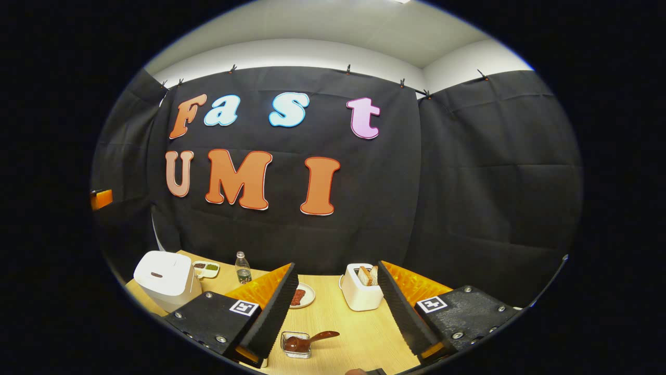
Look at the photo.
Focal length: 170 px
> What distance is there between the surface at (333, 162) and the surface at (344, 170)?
roughly 6.7 centimeters
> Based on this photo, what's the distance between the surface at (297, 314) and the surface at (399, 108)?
roughly 123.1 centimeters
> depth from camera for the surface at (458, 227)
roughly 55.1 centimeters
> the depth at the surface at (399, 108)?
roughly 83.1 centimeters
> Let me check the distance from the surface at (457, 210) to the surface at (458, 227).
roughly 8.4 centimeters
